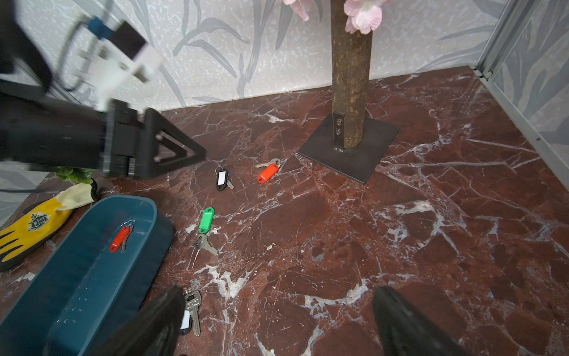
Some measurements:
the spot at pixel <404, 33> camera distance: 45 centimetres
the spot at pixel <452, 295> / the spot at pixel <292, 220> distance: 22 centimetres
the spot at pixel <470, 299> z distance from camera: 23 centimetres
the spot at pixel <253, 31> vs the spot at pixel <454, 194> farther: The spot at pixel <253, 31>
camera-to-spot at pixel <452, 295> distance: 24 centimetres
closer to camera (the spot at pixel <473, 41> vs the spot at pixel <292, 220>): The spot at pixel <292, 220>
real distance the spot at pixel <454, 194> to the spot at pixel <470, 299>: 14 centimetres
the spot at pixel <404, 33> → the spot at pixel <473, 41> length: 15 centimetres
